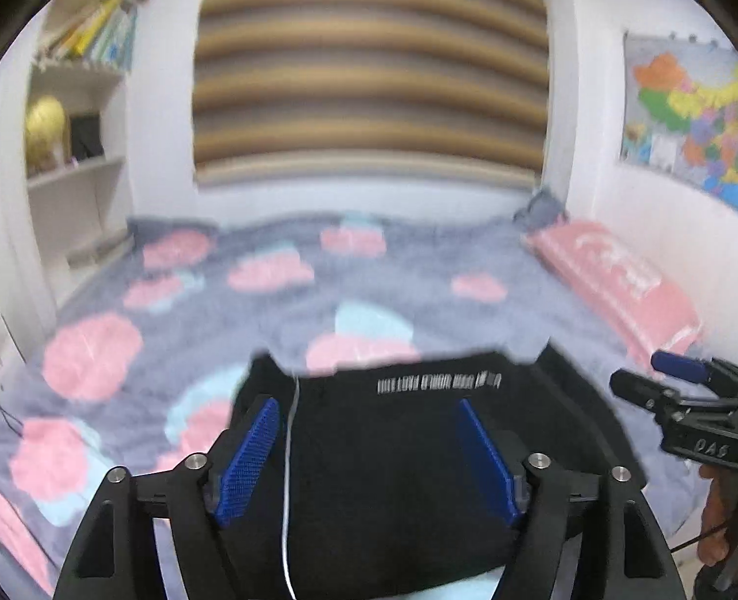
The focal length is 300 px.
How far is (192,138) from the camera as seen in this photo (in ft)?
2.797

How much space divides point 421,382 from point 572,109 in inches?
49.87

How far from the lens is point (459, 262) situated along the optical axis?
92.9 centimetres

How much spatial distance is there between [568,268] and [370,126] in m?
0.830

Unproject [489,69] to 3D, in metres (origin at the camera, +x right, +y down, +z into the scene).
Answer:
(0.475, -0.933, 0.883)

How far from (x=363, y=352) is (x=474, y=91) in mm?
1078

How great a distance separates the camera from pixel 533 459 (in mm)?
69

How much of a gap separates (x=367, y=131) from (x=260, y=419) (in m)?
1.088

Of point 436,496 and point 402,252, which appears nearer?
point 436,496

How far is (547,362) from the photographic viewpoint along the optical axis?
42.7 cm

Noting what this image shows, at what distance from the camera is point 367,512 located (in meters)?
0.236

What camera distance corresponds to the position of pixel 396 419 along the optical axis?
1.073 feet

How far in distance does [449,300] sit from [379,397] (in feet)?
1.449

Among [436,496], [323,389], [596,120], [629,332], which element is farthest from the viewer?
[596,120]

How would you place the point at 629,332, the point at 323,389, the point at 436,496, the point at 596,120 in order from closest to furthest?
the point at 436,496, the point at 323,389, the point at 629,332, the point at 596,120

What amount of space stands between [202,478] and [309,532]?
219 millimetres

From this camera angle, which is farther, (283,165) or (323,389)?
(283,165)

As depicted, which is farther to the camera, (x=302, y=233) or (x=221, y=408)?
(x=302, y=233)

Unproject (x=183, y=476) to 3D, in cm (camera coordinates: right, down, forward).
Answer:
(-5.1, 4.7, 6.2)

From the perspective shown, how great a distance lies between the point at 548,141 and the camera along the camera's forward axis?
39.94 inches

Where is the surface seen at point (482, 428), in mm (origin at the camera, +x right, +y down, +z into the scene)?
(38, 42, 89)

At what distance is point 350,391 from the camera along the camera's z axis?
362 mm

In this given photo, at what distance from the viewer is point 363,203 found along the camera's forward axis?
44.47 inches
